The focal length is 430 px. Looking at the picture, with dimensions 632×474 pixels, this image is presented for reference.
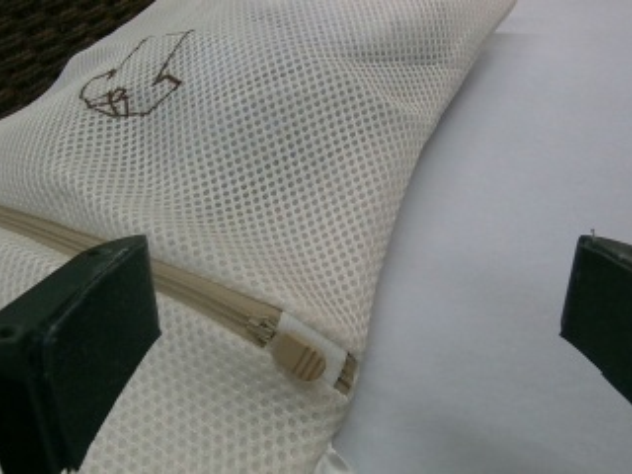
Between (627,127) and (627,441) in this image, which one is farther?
(627,127)

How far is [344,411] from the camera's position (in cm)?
13.2

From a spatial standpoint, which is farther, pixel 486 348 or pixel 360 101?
pixel 360 101

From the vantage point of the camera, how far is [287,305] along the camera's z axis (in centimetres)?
13.6

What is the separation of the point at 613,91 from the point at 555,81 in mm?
31

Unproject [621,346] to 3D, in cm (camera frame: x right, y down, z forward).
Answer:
(5.5, 2.0, 7.4)

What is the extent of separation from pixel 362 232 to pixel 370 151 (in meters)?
0.037

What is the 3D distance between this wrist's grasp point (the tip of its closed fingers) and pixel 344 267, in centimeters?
4.5

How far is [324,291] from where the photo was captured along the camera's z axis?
0.148m

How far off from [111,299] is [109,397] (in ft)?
0.056

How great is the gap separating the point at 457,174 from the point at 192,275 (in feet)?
0.435

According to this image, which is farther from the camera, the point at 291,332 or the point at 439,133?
the point at 439,133

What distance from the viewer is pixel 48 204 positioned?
177 mm

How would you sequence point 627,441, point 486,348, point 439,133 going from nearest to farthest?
point 627,441
point 486,348
point 439,133

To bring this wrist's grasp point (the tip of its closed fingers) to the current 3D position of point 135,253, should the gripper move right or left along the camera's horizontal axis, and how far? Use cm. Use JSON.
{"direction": "left", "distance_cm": 4.9}

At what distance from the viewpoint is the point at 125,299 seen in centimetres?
8.3

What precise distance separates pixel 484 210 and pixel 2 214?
0.680ft

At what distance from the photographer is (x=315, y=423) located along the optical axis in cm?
12.8

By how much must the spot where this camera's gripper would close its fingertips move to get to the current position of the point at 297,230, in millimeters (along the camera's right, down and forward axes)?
(-21, -9, 49)

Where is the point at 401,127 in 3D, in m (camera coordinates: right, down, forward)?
(0.038, -0.049, 0.189)

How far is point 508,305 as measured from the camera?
153 millimetres

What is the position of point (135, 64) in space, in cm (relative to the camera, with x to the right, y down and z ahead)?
(-8.7, -8.3, 21.0)

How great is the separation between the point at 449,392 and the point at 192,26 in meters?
0.208

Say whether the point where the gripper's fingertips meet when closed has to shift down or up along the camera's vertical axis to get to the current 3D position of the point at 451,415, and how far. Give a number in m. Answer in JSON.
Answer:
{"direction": "down", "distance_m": 0.049}

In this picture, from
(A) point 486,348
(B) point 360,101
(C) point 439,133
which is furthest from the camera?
(C) point 439,133

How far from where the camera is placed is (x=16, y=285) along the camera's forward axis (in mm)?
164

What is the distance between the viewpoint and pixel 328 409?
129 millimetres
